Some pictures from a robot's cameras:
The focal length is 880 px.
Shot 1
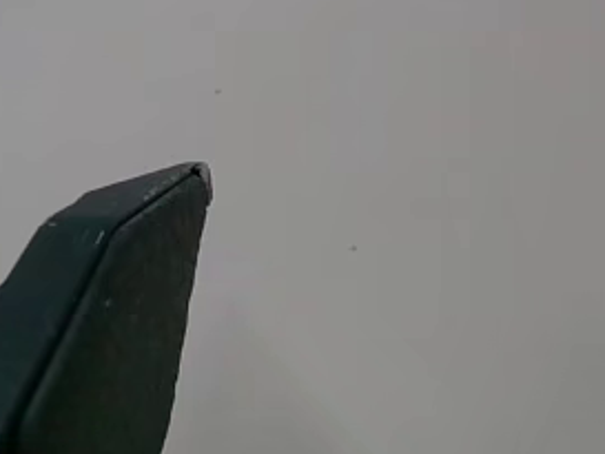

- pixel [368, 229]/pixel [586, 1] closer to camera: Pixel [368, 229]
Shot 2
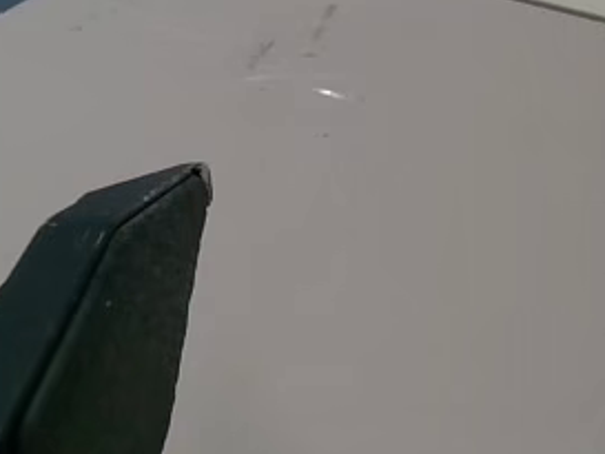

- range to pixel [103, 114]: 23.4 cm
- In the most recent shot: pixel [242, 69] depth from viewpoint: 24.7 cm
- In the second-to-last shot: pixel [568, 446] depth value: 11.4 cm
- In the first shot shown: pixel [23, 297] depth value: 7.2 cm
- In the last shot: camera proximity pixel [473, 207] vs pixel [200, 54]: Pixel [473, 207]
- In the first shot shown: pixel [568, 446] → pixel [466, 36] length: 11.0 cm
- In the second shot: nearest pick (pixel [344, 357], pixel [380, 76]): Pixel [344, 357]
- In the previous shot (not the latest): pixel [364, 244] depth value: 14.7 cm
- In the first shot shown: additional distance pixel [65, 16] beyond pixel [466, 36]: 3.9 cm
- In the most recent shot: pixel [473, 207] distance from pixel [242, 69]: 8.4 cm
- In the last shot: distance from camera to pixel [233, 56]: 25.3 cm
